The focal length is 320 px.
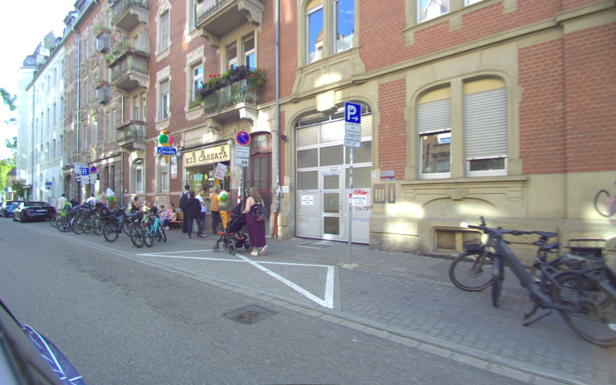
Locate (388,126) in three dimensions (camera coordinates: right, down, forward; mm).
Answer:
(2128, -1593, 8030)

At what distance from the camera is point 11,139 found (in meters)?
54.6

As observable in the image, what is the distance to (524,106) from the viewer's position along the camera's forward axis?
6.11 meters

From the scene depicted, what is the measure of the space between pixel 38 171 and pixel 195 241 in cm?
3829

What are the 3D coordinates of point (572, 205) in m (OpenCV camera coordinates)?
(4.66, 0.24, 5.55)

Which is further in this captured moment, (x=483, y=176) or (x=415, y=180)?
(x=415, y=180)

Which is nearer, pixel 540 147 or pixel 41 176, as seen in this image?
pixel 540 147

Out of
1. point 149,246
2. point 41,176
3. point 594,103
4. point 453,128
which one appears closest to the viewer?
point 594,103

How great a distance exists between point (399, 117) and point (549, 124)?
2.95m

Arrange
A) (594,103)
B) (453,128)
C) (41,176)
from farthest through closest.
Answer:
1. (41,176)
2. (453,128)
3. (594,103)

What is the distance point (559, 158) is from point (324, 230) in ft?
19.1

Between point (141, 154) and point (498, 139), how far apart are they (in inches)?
686

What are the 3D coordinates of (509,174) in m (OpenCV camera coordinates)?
(4.19, -0.33, 6.50)

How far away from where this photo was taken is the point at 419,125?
7651 millimetres

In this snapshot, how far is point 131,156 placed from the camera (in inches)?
748

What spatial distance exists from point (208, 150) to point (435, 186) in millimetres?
9389

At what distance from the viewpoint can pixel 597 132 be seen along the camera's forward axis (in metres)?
5.32

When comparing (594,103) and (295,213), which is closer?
(594,103)

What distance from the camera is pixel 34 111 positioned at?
39642 millimetres

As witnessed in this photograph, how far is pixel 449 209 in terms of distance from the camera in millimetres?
7032

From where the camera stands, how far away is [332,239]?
30.6ft

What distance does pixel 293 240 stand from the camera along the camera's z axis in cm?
990

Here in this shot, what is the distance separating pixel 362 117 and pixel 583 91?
3757mm
